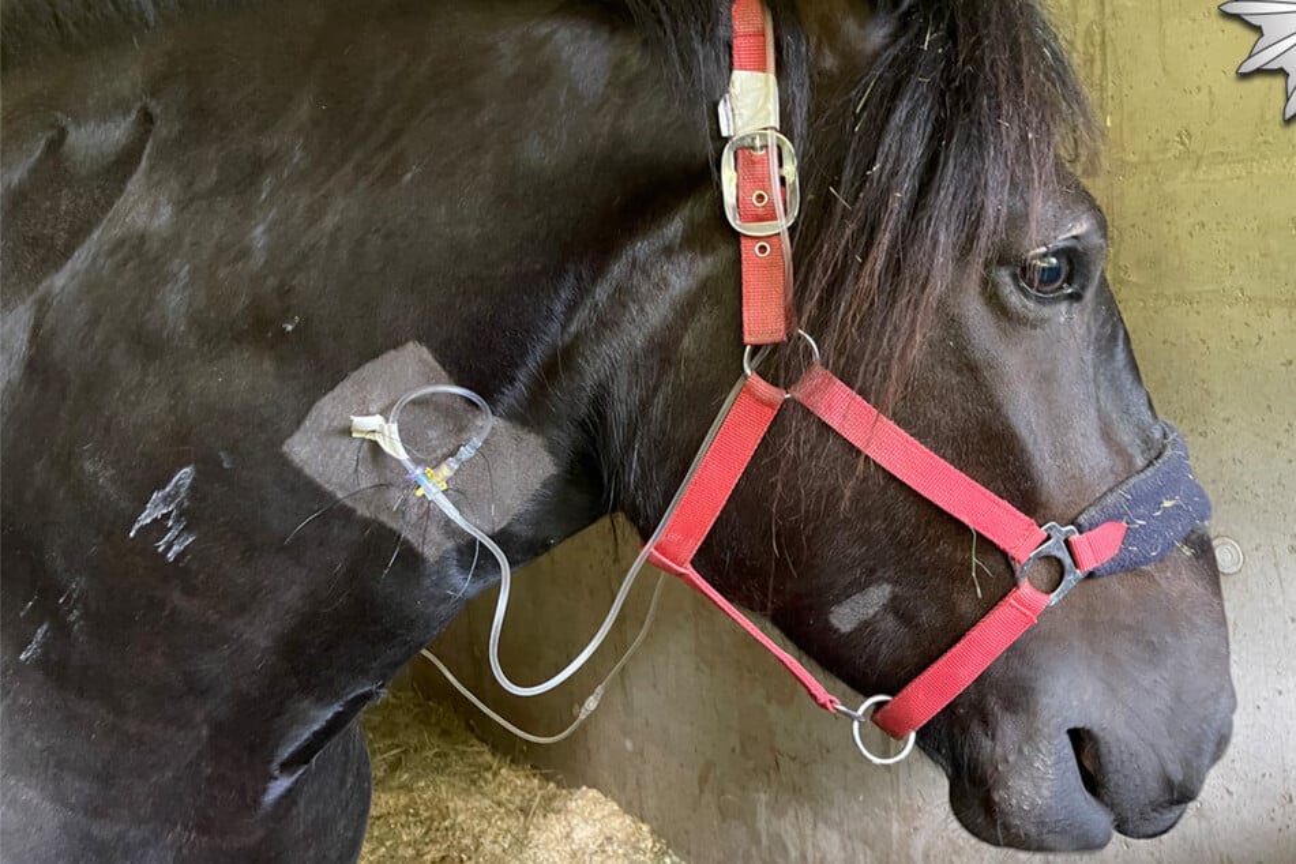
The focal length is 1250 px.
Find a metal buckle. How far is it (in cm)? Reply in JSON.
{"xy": [784, 173], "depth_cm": 67.8}
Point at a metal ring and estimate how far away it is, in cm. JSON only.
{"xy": [766, 349], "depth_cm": 69.1}
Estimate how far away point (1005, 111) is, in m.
0.663
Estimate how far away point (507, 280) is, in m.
0.699
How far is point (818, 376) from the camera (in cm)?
69.6
